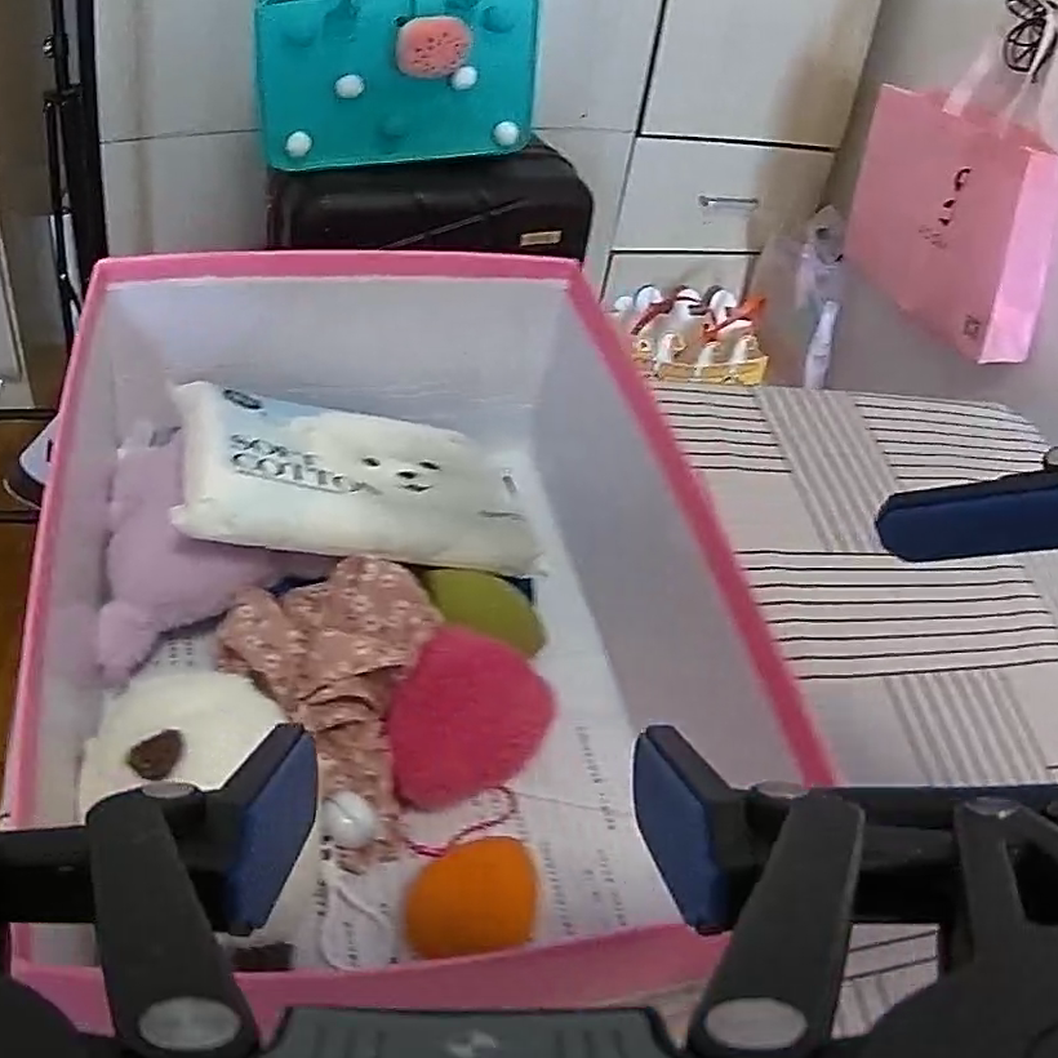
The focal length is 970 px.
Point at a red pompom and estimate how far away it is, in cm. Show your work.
Position in the image: (471, 714)
Opposite edges: (407, 804), (514, 650)
Size in the image = √((514 − 407)² + (804 − 650)²) = 188 px
True size ≈ 6.1 cm
Depth = focal length × true size ÷ size in the image = 970 × 6.1 ÷ 188 = 31.5 cm
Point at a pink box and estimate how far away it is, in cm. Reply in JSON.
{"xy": [507, 352], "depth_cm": 40.8}
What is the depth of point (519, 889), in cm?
27.2
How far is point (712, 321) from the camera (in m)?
1.34
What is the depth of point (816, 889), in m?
0.08
